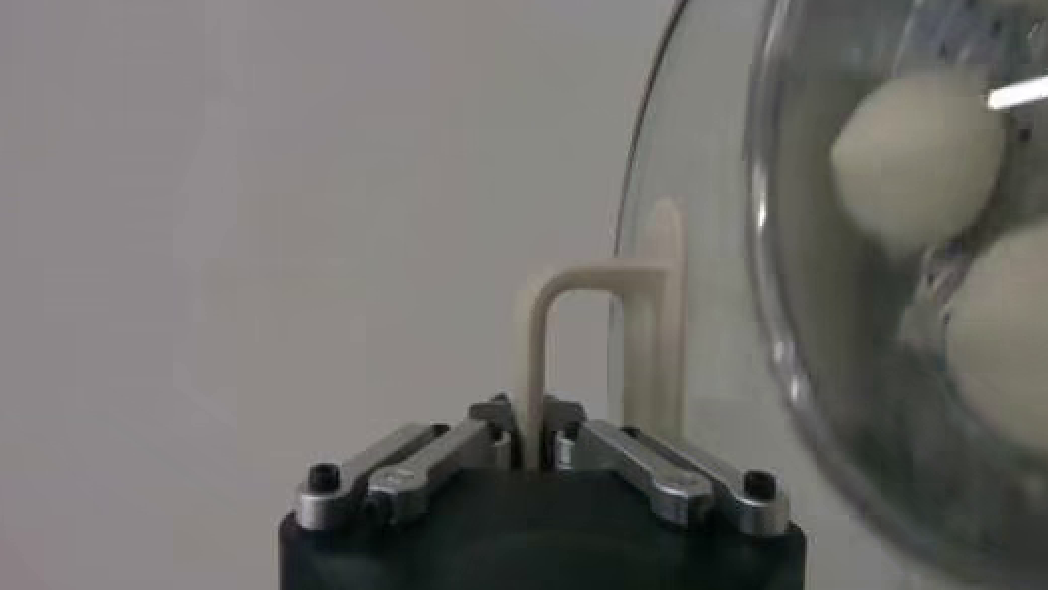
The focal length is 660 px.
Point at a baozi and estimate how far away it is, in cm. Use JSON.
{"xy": [916, 154], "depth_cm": 24.4}
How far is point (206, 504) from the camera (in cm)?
50.0
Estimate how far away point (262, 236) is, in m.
0.52
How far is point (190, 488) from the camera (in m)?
0.50
